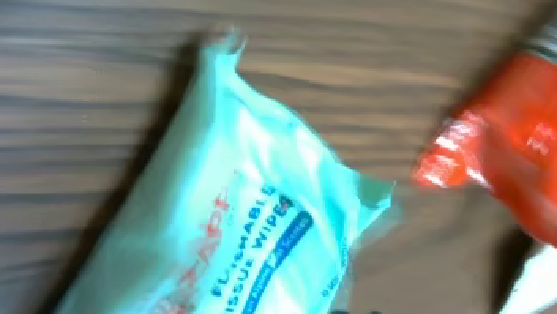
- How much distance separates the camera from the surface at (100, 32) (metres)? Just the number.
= 0.125
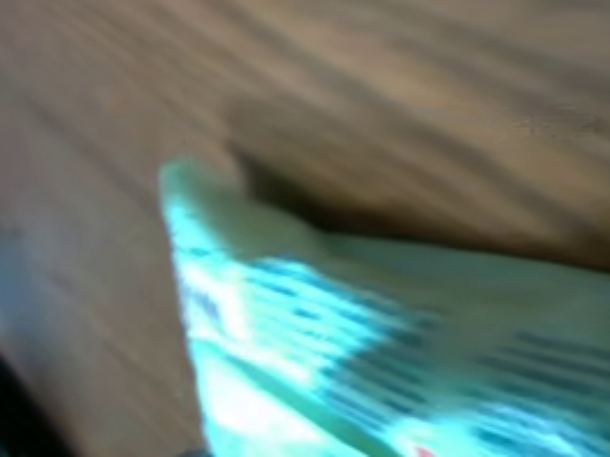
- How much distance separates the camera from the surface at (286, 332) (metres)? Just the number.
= 0.118
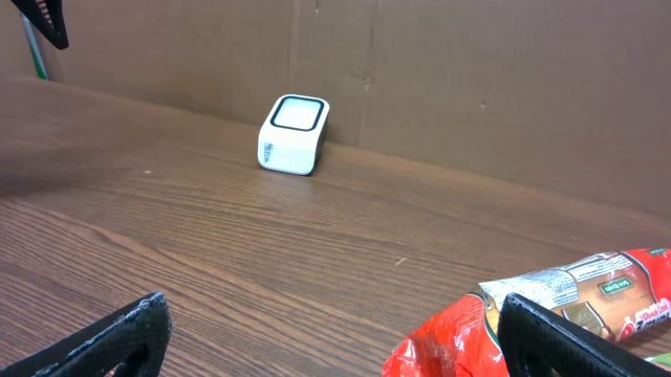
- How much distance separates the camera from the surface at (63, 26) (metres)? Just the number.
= 0.345
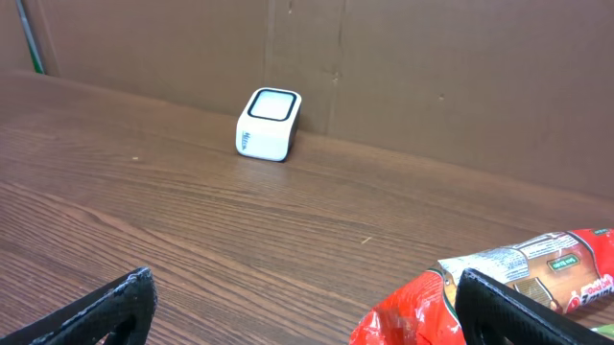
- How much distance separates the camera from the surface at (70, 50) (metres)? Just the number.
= 0.799
